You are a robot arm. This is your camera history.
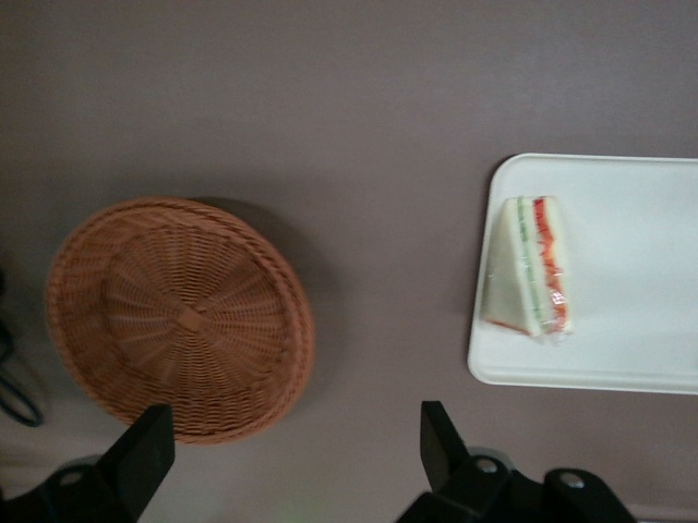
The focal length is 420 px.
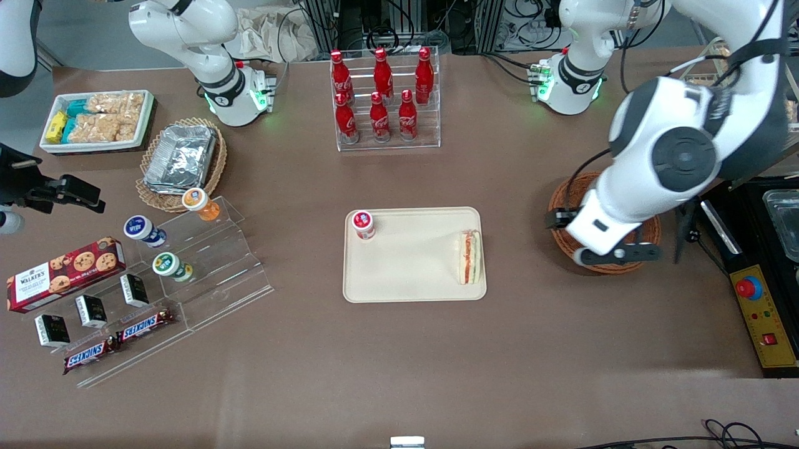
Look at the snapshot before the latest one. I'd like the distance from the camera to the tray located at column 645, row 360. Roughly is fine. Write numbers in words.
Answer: Forty-nine centimetres
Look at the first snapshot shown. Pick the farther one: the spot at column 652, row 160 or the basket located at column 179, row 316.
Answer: The basket located at column 179, row 316
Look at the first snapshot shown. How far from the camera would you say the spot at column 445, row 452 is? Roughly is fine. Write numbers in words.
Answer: Eleven centimetres
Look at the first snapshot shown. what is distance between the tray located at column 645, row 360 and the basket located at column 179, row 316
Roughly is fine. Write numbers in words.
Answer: Fifty-five centimetres
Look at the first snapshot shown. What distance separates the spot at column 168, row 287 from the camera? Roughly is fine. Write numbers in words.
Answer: Forty-eight centimetres
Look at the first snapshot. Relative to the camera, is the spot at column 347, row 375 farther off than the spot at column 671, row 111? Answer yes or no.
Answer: Yes
